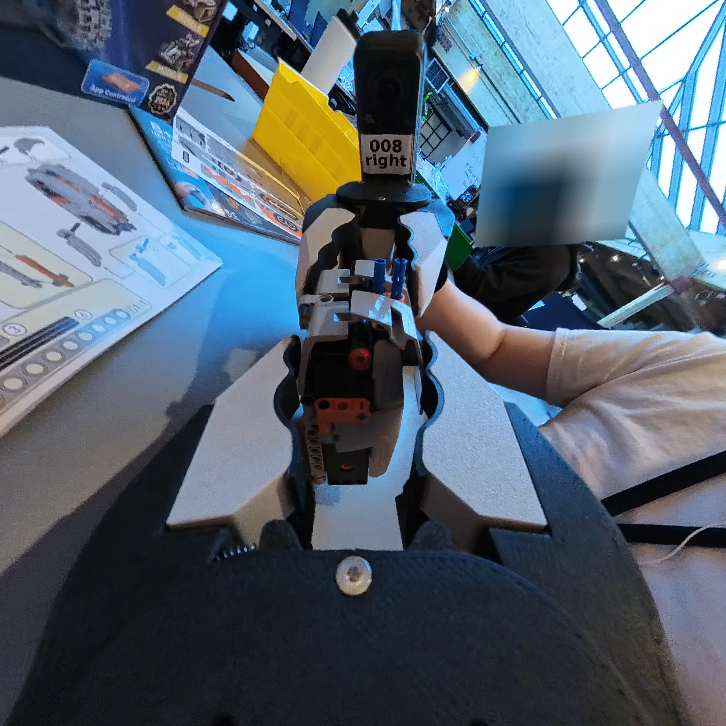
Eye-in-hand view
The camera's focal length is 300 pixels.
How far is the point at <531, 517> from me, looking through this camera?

6.2 centimeters

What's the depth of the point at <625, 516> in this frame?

27.7 centimeters

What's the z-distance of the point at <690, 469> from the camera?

26.3 centimeters

